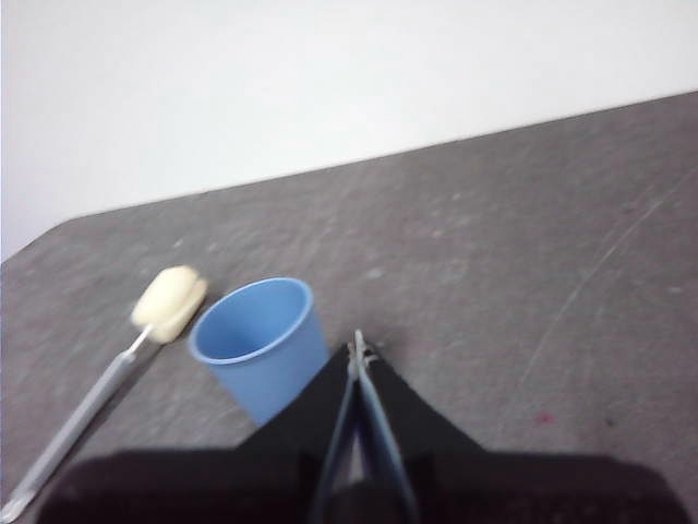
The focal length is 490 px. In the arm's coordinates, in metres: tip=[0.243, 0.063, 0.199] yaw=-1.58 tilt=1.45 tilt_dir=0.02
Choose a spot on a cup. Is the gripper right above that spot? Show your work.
Cup: pixel (257, 338)
Going straight down, the gripper lands: below the picture
Offset right in the picture ≈ -0.108 m
Offset up in the picture ≈ 0.192 m
Picture right, in the arm's axes = (cos(yaw), sin(yaw)) = (cos(-1.58), sin(-1.58)) = (-0.009, -1.000)
Picture up, in the arm's axes = (-sin(yaw), cos(yaw)) = (1.000, -0.009)
Move = offset right · picture right + offset up · picture up = -0.108 · (-0.009, -1.000) + 0.192 · (1.000, -0.009) = (0.193, 0.106) m
Goal = tip + move = (0.243, 0.063) + (0.193, 0.106) = (0.436, 0.169) m
Length of the move = √(0.193² + 0.106²) = 0.220 m
Lined up (within 0.02 m)? 0.220 ≥ 0.02, so no
